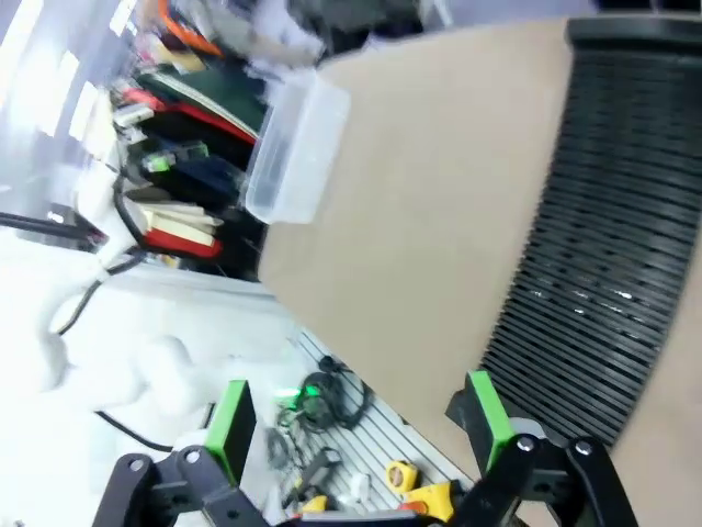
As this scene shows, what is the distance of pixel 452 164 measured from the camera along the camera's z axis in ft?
1.74

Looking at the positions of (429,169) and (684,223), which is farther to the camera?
(429,169)

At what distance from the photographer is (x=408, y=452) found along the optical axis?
68.3 cm

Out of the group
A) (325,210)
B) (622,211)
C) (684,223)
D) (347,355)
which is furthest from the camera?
(325,210)

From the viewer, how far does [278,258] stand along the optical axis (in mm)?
952

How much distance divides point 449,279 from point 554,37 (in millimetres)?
356

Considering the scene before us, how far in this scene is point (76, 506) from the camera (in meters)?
1.30

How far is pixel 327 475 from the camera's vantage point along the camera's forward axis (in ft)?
2.80

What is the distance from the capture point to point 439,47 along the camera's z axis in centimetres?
58.8

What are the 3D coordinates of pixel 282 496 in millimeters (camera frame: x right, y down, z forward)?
(-192, 624, 966)

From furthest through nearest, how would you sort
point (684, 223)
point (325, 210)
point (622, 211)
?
1. point (325, 210)
2. point (622, 211)
3. point (684, 223)

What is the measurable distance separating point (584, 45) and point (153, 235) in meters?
2.03

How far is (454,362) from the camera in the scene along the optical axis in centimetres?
47.2

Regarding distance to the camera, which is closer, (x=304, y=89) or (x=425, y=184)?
(x=425, y=184)

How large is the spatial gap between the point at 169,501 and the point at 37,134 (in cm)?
521.0

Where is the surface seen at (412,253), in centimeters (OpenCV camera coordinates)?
(8.9, -2.7, 57.1)

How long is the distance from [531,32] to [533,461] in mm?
548

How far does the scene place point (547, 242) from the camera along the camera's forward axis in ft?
1.23

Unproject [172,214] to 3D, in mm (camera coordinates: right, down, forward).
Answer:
(-899, -288, 1837)

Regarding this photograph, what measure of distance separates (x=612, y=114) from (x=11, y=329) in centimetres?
104.3

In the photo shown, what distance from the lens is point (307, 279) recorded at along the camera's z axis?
815 mm

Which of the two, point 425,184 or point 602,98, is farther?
point 425,184

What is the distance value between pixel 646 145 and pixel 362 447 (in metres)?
0.75
